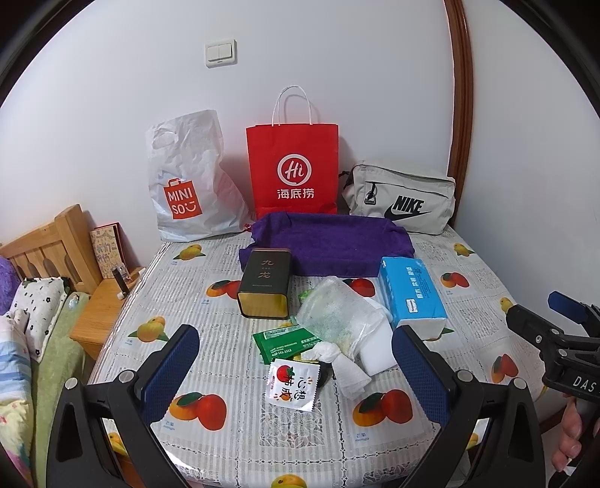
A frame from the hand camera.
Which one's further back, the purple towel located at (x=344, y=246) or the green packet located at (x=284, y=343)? purple towel
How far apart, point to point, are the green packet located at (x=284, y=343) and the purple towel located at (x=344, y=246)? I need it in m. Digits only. 0.31
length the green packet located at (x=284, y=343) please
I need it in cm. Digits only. 8
